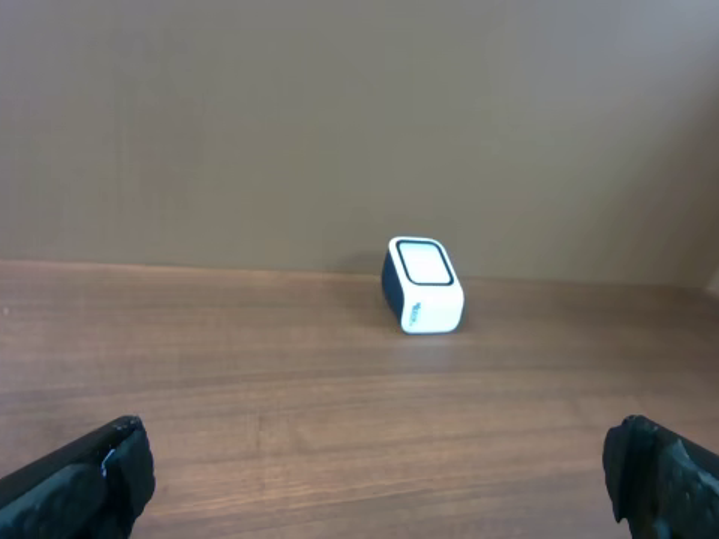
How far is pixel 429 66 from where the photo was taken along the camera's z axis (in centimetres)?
62.3

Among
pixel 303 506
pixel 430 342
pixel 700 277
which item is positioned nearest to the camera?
pixel 303 506

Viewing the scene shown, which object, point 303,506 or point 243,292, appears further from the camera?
point 243,292

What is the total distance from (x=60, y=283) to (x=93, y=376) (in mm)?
178

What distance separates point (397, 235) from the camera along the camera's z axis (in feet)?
2.462

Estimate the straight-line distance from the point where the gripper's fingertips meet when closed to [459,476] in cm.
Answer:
40.7

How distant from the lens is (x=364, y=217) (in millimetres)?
721

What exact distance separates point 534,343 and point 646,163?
0.381m

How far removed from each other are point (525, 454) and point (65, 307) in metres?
0.533

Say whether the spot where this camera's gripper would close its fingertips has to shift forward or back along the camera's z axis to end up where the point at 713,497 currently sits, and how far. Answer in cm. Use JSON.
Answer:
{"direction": "back", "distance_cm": 2.9}

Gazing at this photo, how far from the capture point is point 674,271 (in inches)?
37.42

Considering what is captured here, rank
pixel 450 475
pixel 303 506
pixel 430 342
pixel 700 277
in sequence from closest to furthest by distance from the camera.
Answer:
1. pixel 303 506
2. pixel 450 475
3. pixel 430 342
4. pixel 700 277

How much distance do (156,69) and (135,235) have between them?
215 millimetres

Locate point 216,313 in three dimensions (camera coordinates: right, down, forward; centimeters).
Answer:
(-17.6, 5.5, 61.1)

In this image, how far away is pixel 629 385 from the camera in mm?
635

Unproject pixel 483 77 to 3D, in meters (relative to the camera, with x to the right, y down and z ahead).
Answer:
(0.167, -0.260, 0.647)

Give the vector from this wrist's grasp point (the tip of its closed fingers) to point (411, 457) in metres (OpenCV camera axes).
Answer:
(0.046, 0.148, 0.373)

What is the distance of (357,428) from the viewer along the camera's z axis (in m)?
0.487

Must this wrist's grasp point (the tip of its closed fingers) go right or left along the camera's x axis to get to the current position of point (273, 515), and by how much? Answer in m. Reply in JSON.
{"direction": "left", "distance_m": 0.073}

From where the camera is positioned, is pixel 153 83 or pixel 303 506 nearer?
pixel 303 506

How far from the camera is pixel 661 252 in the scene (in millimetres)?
912

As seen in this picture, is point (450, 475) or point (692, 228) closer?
point (450, 475)

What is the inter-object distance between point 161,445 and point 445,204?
0.503 metres

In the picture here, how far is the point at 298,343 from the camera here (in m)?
0.590

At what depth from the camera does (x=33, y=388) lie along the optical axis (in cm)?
46.3

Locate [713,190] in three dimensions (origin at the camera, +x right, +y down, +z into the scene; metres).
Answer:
(0.656, -0.146, 0.858)

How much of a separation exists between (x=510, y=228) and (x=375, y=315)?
0.952 ft
